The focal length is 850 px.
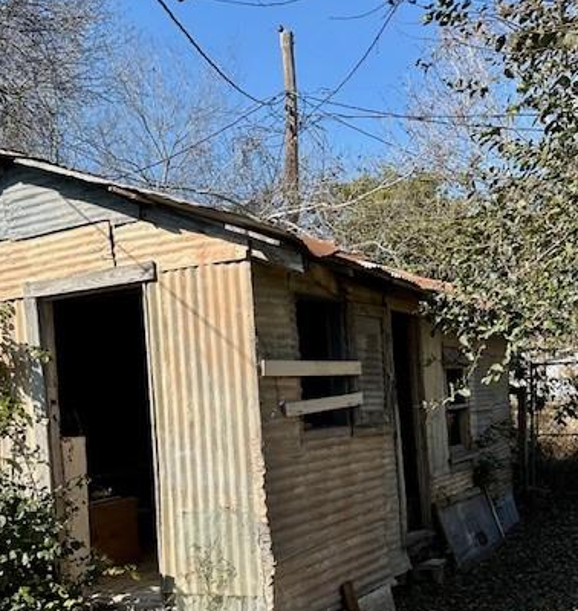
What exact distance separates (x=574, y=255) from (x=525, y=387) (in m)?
7.54

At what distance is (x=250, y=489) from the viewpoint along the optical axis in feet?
17.8

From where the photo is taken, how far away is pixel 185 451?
5696 mm

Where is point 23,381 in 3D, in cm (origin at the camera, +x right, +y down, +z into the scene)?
(-202, 58, 635)

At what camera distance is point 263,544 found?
5.38m

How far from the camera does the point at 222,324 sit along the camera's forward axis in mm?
5581

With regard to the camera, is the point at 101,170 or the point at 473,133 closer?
the point at 473,133

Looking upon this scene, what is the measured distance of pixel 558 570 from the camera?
8.56 m

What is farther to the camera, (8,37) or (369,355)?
(8,37)

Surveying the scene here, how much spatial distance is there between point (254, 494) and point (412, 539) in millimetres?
3302

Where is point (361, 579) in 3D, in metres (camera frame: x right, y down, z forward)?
(0.55, 2.10, 6.57)

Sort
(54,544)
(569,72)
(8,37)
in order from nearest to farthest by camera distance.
(569,72), (54,544), (8,37)

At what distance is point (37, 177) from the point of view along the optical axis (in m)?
6.28

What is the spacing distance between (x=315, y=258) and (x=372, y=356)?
192cm

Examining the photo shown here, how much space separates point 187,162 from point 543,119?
1175cm

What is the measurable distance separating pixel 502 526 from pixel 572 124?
6.87 m

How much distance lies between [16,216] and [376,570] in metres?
3.96

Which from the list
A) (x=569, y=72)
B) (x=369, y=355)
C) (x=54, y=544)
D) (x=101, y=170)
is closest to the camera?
(x=569, y=72)

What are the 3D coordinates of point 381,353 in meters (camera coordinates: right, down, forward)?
(0.82, 0.43, 7.65)

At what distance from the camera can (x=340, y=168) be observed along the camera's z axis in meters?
16.2

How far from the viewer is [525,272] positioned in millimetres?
4999

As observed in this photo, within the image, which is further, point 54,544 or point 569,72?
point 54,544

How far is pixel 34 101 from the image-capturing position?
40.1 feet
